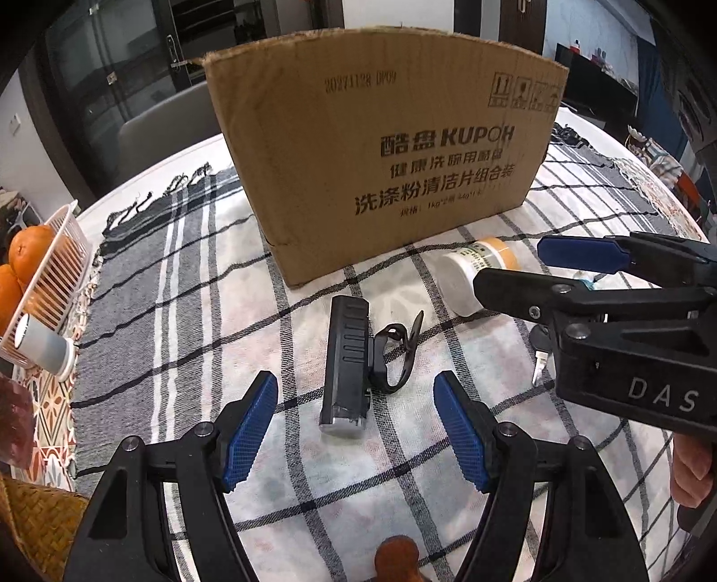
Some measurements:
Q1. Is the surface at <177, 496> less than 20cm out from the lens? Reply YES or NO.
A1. YES.

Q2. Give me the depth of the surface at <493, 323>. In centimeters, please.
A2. 16cm.

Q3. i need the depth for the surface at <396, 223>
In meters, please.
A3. 0.17m.

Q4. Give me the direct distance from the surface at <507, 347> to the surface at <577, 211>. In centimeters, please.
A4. 21cm.

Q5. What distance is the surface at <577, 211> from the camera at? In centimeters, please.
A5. 22cm.

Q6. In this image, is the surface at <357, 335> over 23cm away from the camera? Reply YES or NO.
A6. NO.

